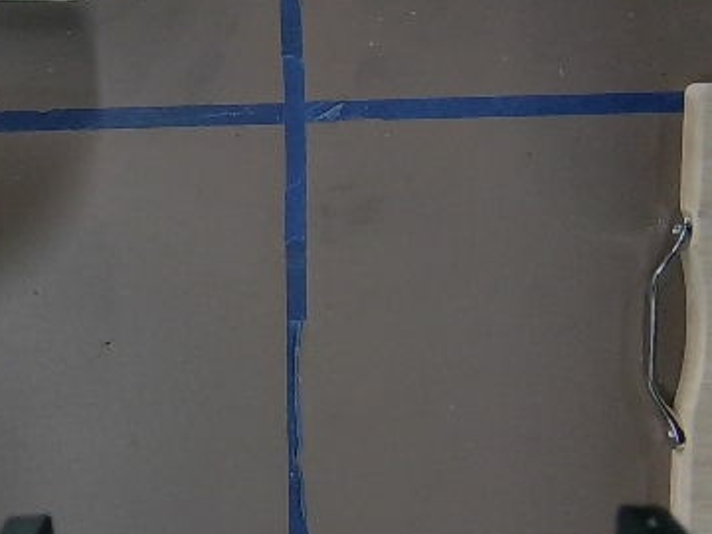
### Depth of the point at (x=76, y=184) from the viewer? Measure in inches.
16.6

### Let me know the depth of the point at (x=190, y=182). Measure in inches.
16.9

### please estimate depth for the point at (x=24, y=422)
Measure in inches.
17.3

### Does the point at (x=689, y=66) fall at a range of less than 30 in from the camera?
Yes.

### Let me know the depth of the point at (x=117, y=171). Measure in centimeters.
42.3

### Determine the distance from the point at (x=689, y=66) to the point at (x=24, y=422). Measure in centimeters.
36.4

